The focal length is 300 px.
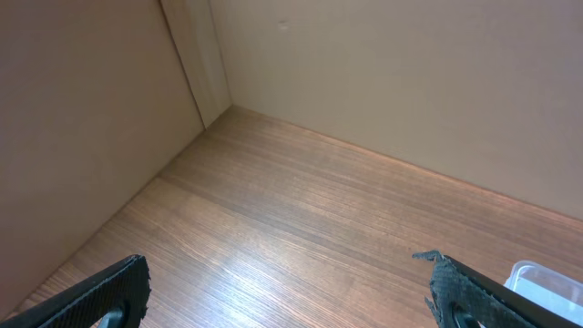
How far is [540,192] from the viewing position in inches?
20.39

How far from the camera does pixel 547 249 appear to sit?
487mm

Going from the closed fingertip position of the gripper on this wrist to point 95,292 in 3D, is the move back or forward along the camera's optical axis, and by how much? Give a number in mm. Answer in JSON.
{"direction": "back", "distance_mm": 25}

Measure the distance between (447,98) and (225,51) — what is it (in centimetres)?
48.6

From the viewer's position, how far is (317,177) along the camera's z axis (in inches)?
24.70

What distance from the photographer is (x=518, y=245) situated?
1.626 feet

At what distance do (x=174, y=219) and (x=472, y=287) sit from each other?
0.588 m

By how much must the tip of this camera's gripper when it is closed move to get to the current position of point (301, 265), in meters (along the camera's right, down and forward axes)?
(0.017, 0.138, 0.408)

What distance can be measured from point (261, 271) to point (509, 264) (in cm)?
40.7

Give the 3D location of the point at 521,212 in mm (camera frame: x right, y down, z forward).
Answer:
(419, 88, 534)

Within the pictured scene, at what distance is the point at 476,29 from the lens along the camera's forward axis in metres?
0.398

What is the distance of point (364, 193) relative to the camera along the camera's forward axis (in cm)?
59.0

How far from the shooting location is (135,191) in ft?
2.105

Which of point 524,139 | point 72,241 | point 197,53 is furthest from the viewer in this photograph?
point 197,53

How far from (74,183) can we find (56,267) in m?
0.167

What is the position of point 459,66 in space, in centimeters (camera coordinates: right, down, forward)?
(25.3, -14.8, 44.3)

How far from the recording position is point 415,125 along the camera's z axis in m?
0.557

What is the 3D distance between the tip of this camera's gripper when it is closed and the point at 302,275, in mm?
424

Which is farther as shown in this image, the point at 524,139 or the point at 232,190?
the point at 232,190

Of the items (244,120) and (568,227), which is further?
(244,120)

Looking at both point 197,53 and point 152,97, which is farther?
point 197,53

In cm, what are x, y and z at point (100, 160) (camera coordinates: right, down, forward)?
(-35.7, -0.7, 54.7)

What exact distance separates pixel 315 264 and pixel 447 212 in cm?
26.6

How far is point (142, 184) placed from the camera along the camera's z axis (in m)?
0.652

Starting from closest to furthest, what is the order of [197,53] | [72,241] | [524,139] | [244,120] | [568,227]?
1. [524,139]
2. [568,227]
3. [72,241]
4. [197,53]
5. [244,120]

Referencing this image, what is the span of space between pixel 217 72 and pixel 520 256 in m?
0.721

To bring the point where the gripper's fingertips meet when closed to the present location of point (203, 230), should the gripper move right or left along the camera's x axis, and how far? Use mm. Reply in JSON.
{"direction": "left", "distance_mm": 168}
